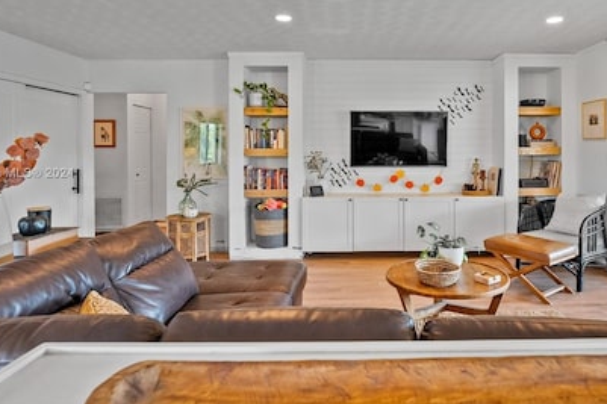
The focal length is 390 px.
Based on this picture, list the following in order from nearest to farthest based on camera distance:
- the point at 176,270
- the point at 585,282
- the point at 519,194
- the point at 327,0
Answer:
the point at 176,270 < the point at 327,0 < the point at 585,282 < the point at 519,194

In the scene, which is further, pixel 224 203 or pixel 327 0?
pixel 224 203

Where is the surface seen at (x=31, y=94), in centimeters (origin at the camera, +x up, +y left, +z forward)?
(114, 274, 442)

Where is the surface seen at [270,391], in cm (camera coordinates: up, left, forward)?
(-31, 5, 68)

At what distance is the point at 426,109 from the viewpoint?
4497 mm

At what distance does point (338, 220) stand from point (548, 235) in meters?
2.17

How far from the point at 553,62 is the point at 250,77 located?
3.47m

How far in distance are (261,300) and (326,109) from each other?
121 inches

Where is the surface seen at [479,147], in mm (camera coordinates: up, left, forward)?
(683, -2199, 4467)

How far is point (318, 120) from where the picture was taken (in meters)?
4.72

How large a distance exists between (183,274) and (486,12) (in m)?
2.85

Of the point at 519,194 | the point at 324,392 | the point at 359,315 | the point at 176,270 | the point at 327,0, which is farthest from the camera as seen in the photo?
the point at 519,194

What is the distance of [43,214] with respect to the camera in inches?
92.5

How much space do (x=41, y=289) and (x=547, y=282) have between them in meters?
3.65

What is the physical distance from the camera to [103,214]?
20.5 ft

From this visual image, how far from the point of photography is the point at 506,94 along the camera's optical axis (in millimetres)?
3961

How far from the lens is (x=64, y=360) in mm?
824

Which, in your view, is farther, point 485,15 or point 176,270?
point 485,15

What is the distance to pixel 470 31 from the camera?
3210 mm

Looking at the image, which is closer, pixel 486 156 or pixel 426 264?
pixel 426 264

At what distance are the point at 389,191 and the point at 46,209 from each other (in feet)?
11.1

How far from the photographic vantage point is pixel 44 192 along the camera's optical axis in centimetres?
479

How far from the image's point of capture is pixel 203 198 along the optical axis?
16.5ft
